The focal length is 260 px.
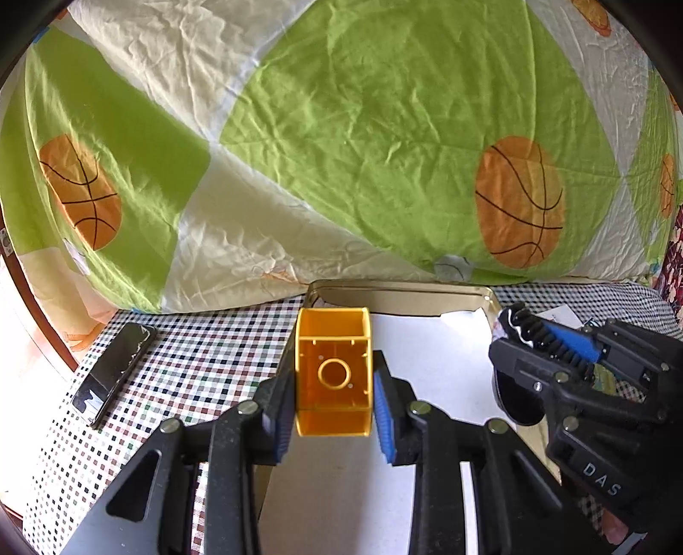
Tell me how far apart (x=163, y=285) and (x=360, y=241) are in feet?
0.768

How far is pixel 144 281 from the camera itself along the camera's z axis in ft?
0.799

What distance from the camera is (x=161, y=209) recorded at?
0.711 ft

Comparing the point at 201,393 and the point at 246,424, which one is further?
the point at 201,393

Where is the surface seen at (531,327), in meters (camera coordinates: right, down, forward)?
(0.103, 0.025, 0.113)

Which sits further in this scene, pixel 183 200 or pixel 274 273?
pixel 274 273

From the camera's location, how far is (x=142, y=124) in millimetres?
172

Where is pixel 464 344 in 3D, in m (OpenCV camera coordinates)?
(0.127, 0.067, 0.242)

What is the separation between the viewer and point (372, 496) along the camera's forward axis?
0.130 metres

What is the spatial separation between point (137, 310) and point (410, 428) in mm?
370

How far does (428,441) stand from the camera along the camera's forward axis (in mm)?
60

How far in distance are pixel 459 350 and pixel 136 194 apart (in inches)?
14.53

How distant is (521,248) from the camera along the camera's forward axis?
25.4 cm

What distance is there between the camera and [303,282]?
29.6 centimetres

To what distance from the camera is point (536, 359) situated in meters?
0.094

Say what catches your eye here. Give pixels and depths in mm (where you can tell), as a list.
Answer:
- dark phone [112, 372]
- bulky green-and-cream quilt [363, 127]: 188 mm
- yellow toy block [333, 376]: 102 mm
- shallow gold tin tray [491, 300]: 237 mm
- checked bedsheet [192, 354]: 246 mm

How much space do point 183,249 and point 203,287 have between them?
0.051m

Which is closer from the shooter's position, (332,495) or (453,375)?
(332,495)
